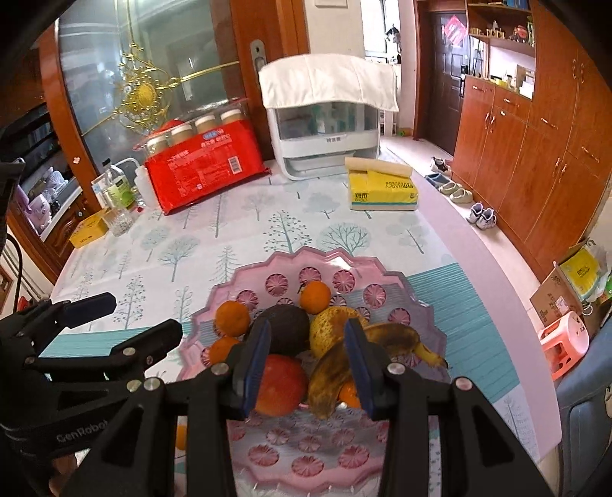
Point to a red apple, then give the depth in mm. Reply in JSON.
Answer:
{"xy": [281, 384], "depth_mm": 195}

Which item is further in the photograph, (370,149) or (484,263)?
(370,149)

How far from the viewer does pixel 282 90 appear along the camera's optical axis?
35.9 centimetres

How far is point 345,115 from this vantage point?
0.431 meters

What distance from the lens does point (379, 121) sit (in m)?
0.452

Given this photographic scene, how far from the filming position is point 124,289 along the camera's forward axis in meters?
0.372

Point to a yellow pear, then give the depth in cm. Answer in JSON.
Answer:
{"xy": [329, 331], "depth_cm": 22.7}

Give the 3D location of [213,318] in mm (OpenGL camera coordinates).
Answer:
(-110, -65, -254)

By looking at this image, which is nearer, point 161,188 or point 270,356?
point 270,356

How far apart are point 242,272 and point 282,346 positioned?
10.4cm

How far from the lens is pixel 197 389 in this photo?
0.065 meters

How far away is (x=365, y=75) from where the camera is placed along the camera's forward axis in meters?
0.363

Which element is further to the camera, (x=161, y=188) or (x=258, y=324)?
(x=161, y=188)

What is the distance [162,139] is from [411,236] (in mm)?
599

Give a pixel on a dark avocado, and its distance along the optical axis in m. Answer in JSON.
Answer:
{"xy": [285, 329], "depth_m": 0.240}

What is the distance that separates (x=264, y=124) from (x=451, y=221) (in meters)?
0.538

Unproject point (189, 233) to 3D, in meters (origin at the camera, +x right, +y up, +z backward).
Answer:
(-0.254, 0.064, -0.459)

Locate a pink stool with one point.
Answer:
(562,342)

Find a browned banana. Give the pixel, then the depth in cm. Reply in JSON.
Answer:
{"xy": [337, 367], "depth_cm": 18.7}

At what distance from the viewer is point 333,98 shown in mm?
372

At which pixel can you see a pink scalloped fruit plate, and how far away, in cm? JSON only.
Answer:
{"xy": [306, 455], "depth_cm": 16.7}

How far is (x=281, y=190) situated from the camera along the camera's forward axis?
1.727ft

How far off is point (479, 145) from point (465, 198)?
48.7cm
